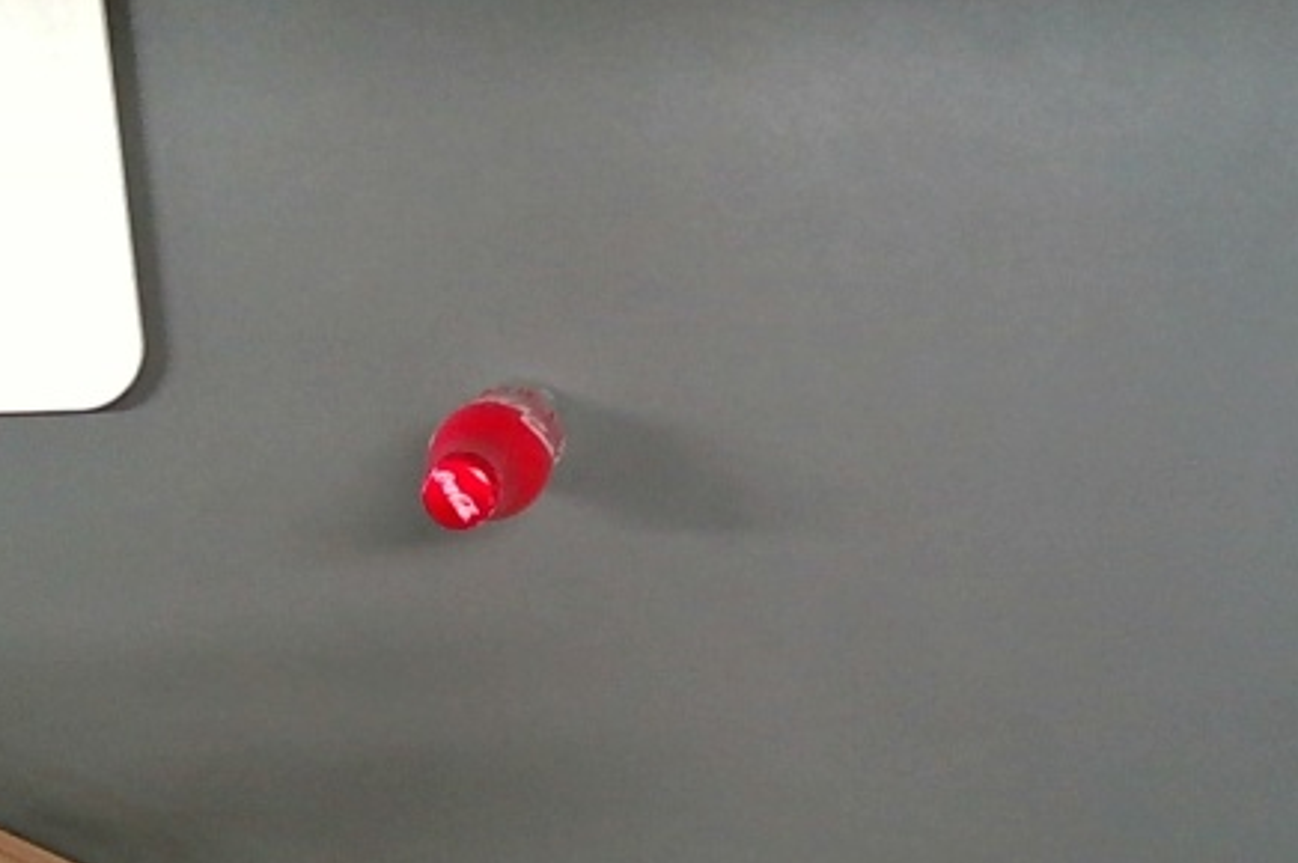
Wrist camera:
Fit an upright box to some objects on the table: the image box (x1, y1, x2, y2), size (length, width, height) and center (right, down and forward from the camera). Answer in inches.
red bottle: [423, 384, 563, 530], [1.7, 1.6, 7.3], [-2.6, 0.2, 20.5] in

